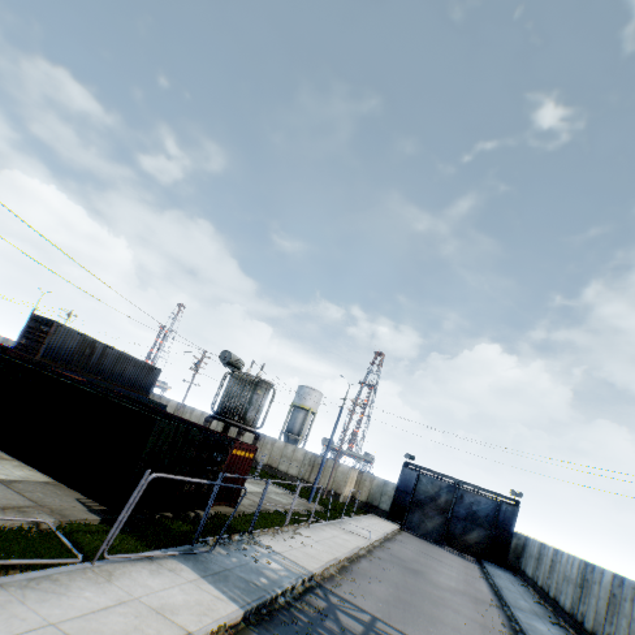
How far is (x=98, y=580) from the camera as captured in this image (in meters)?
7.59

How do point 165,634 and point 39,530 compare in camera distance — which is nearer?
point 165,634

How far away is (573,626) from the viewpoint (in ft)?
63.3

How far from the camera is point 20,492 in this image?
1079 centimetres

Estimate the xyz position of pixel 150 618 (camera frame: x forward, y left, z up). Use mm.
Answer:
(6932, 2995, -5422)

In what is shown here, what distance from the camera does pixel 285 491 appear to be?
32640 mm

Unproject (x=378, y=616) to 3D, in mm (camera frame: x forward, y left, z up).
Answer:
(11950, -1855, -9212)

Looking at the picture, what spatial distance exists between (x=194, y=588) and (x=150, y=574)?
1.03 metres

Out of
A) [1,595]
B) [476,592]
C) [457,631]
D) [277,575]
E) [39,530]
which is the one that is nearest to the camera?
[1,595]

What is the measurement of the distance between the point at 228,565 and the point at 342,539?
1184cm

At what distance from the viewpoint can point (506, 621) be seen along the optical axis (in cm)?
1725

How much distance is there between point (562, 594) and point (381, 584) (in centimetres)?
1395

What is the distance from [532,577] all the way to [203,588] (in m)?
30.8

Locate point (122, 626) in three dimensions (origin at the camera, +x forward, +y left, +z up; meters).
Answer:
(6.41, 3.23, -5.15)

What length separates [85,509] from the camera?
11.3 m

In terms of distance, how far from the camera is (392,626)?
11508 mm

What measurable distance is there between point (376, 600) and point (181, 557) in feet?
23.8

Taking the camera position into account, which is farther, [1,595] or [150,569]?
[150,569]

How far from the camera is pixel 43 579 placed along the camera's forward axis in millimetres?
6952

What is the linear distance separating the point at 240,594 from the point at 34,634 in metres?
4.97

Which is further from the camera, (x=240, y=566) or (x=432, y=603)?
(x=432, y=603)

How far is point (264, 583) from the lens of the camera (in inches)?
419

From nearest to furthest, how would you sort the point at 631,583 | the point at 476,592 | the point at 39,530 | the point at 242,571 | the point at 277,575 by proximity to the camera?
the point at 39,530 → the point at 242,571 → the point at 277,575 → the point at 631,583 → the point at 476,592
